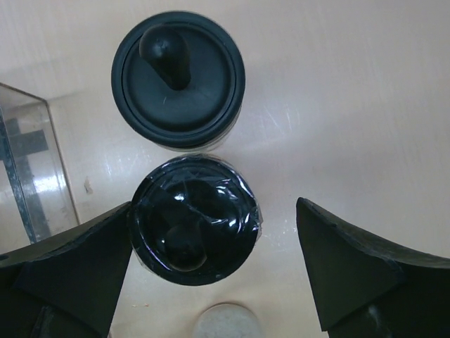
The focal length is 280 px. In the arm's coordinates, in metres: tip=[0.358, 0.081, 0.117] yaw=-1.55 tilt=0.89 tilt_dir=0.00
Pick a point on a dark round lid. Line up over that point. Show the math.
Dark round lid: pixel (178, 74)
Going straight down, the gripper lands at: (216, 207)
Offset right in the picture ≈ -0.012 m
Offset up in the picture ≈ 0.055 m
Picture right, in the arm's axes = (cos(yaw), sin(yaw)) = (cos(-1.55), sin(-1.55)) = (0.021, -1.000)
Picture up, in the arm's axes = (-sin(yaw), cos(yaw)) = (1.000, 0.021)
Move = offset right * picture right + offset up * picture up = -0.012 * (0.021, -1.000) + 0.055 * (1.000, 0.021) = (0.055, 0.013) m
Target = tip + move = (0.358, 0.081) + (0.055, 0.013) = (0.413, 0.094) m
Length of the move = sqrt(0.055^2 + 0.013^2) = 0.057 m
Lined up before moving (within 0.02 m)? 0.057 >= 0.02, so no
